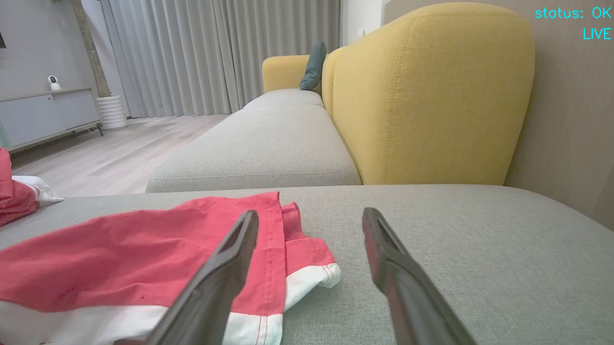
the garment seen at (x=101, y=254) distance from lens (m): 0.2
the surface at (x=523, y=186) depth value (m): 0.6
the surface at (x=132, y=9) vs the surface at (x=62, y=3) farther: surface at (x=132, y=9)
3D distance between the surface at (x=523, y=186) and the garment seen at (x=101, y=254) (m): 0.7
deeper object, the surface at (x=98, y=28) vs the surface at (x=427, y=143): surface at (x=98, y=28)
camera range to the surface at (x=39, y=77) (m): 2.5
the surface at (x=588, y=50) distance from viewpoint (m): 0.4
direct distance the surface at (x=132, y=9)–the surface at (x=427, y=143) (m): 4.3
